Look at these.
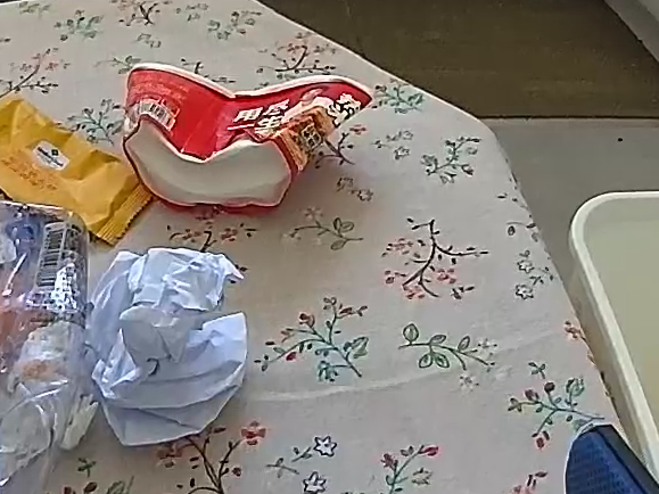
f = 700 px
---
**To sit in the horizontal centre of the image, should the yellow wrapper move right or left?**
right

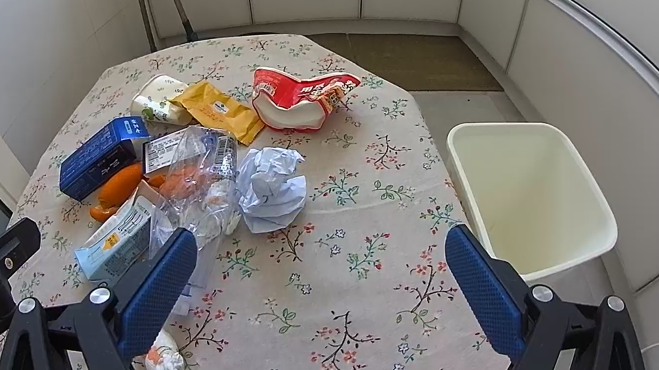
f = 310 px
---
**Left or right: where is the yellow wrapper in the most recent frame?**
left

